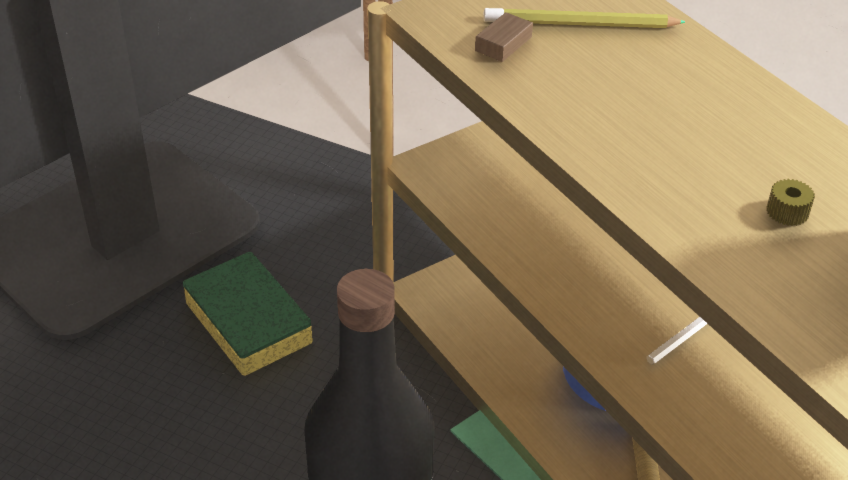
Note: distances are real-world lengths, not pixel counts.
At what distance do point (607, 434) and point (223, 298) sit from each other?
330 millimetres

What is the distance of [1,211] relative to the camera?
1.137 metres

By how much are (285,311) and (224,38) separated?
251 mm

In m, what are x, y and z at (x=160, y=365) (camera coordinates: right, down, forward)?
(-0.213, 0.101, 1.003)

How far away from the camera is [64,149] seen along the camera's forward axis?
101.5cm

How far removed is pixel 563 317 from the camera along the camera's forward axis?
835mm

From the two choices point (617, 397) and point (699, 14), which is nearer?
point (617, 397)

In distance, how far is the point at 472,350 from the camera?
99.6 centimetres

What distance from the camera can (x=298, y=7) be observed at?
1128 millimetres

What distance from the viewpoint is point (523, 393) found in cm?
96.4

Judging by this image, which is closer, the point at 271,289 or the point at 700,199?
the point at 700,199

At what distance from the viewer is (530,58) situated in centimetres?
81.8

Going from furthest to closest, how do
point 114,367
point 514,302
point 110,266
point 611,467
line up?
point 110,266, point 114,367, point 611,467, point 514,302

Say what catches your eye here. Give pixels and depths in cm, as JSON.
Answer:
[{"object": "sponge", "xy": [248, 313], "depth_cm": 101.0}, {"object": "gear", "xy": [790, 202], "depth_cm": 69.3}]

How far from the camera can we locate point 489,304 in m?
1.034

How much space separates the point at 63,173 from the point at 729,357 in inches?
26.32

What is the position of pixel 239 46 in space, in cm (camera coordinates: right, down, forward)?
(-16.3, -17.1, 109.9)

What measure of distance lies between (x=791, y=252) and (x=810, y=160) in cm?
8.5
